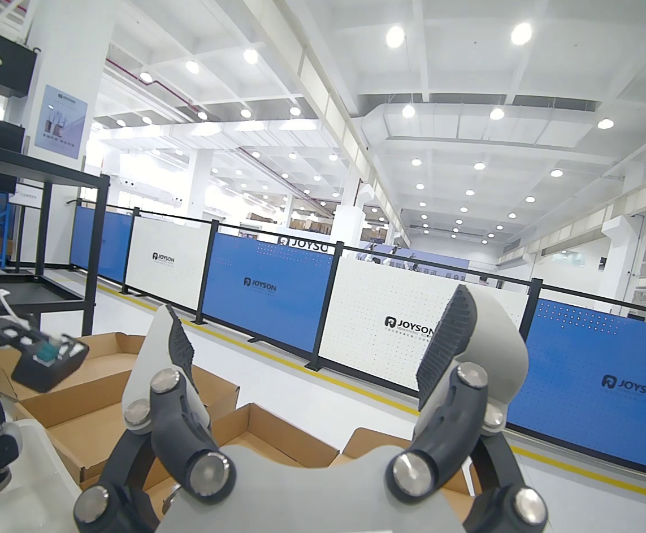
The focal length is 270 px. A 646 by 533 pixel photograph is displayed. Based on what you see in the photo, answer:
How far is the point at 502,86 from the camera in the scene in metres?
3.131

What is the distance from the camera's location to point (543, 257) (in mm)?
6330

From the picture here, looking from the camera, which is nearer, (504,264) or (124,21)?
(124,21)

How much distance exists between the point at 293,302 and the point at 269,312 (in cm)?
24.4

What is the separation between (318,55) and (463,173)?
3.454 meters

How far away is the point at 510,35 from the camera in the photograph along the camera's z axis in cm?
250.9

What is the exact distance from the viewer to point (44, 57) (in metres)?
2.192

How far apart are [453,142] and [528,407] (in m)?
4.022

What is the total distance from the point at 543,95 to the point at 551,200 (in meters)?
3.270

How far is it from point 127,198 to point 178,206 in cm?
99.2

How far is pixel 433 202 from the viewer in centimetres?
652.5

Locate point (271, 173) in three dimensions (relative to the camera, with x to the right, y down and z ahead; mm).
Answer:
(-1196, -1973, 6024)

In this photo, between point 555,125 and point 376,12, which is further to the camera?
point 555,125

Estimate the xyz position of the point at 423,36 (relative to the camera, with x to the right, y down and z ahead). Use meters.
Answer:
(1.017, -2.338, 2.714)

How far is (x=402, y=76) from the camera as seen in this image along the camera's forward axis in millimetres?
3373

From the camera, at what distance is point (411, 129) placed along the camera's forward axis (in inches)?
172.81

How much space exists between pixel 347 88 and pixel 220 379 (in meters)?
4.029

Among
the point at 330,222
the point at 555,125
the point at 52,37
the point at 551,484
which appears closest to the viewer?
the point at 551,484

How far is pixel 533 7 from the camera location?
218.6 centimetres

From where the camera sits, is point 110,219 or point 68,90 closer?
point 68,90

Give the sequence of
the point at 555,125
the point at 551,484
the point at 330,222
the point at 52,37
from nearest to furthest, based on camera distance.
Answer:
the point at 551,484, the point at 52,37, the point at 555,125, the point at 330,222

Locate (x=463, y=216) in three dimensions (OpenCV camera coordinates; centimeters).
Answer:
(336.7, -113.5, 659.2)

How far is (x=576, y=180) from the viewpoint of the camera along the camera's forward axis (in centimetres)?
453.5
